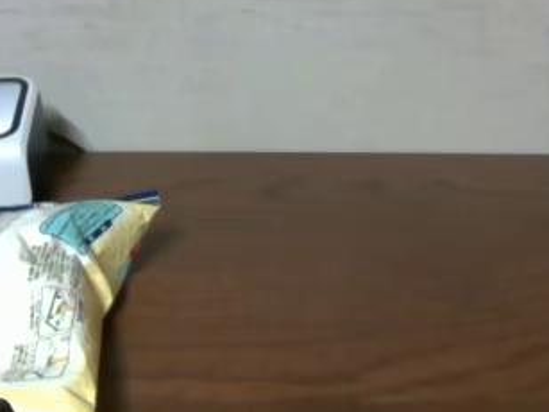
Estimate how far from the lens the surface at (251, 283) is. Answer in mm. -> 411
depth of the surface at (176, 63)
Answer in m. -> 0.579
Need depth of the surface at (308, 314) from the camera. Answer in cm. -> 38.1
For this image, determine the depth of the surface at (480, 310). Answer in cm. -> 38.0
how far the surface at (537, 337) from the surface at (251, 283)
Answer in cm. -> 19.3
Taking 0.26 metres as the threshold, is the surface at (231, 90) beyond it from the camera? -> Yes
